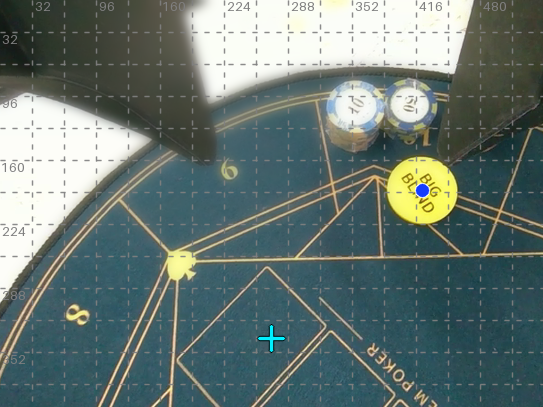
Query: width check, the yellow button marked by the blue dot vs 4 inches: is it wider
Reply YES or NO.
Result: NO
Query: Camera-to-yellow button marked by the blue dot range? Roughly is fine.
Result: 11 inches
